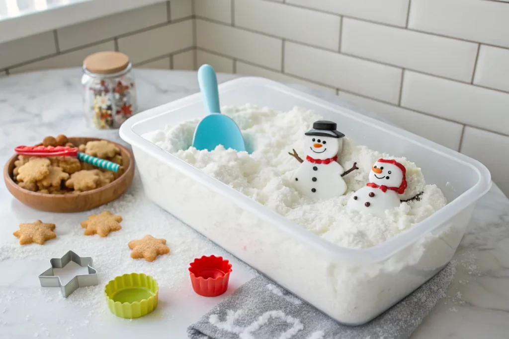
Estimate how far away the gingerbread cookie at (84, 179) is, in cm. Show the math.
Opposite edges: (65, 182), (99, 182)
Real size ≈ 5.8 cm
Size in pixels = 99 − 65 = 34 px
Focal length ≈ 570 px
Depth = focal length × real size ÷ size in pixels = 570 × 5.8 ÷ 34 = 97.2 cm
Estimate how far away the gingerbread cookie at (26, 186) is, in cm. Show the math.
Opposite edges: (17, 184), (36, 186)
Real size ≈ 3.1 cm
Size in pixels = √((36 − 17)² + (186 − 184)²) = 19 px
Depth = focal length × real size ÷ size in pixels = 570 × 3.1 ÷ 19 = 93.0 cm
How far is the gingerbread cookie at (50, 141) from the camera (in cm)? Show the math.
Opposite edges: (41, 142), (57, 142)
Real size ≈ 2.8 cm
Size in pixels = 57 − 41 = 16 px
Depth = focal length × real size ÷ size in pixels = 570 × 2.8 ÷ 16 = 99.8 cm
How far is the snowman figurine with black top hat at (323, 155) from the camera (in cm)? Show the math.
Opposite edges: (323, 120), (323, 199)
Real size ≈ 12.2 cm
Size in pixels = 199 − 120 = 79 px
Depth = focal length × real size ÷ size in pixels = 570 × 12.2 ÷ 79 = 88.0 cm
